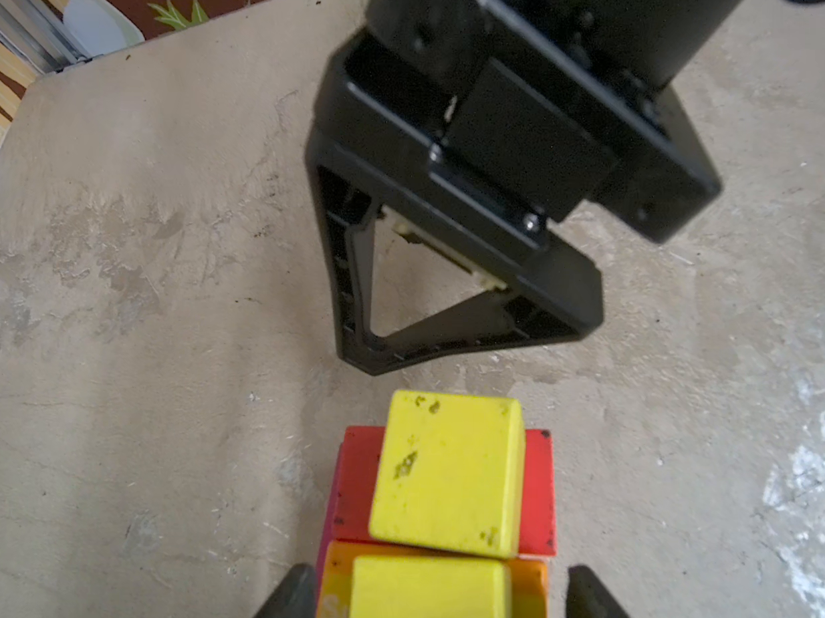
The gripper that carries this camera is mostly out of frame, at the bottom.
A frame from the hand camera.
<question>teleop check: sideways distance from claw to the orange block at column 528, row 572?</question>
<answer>Right by 2.2 centimeters.</answer>
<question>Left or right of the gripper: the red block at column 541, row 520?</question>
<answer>Right.</answer>
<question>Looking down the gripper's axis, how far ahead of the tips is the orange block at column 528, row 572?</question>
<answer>About 1.1 centimeters.</answer>
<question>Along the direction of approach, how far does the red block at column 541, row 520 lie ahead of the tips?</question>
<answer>About 2.0 centimeters.</answer>
